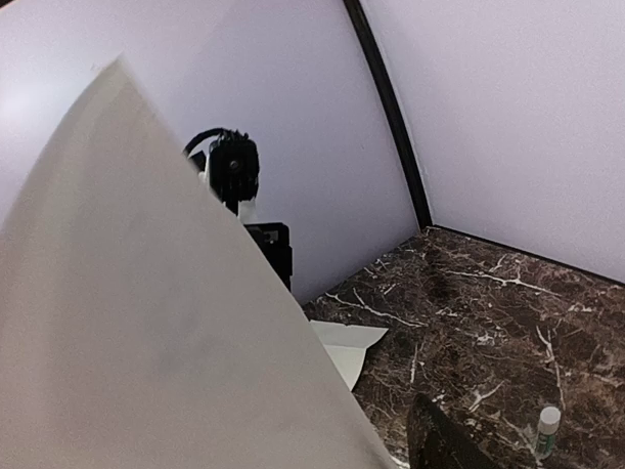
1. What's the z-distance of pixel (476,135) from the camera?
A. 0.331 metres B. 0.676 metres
B
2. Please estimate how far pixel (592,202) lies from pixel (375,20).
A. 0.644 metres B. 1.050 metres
A
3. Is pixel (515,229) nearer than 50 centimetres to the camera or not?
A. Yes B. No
B
